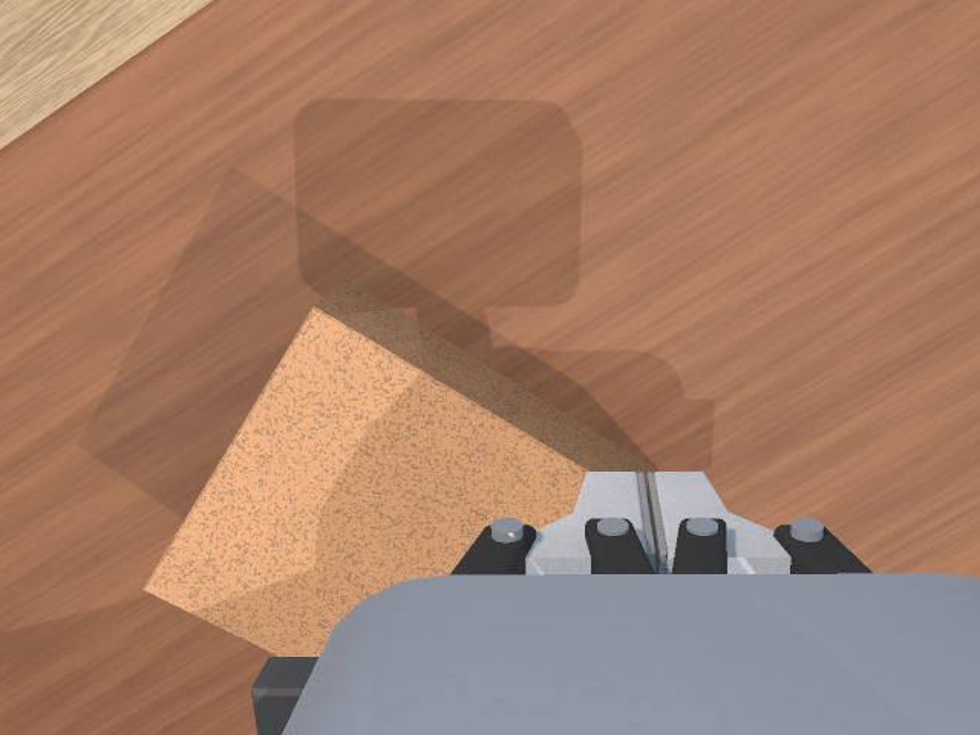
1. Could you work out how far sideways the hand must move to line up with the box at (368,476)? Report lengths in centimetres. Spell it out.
left seven centimetres
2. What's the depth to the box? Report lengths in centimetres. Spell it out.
twenty-five centimetres
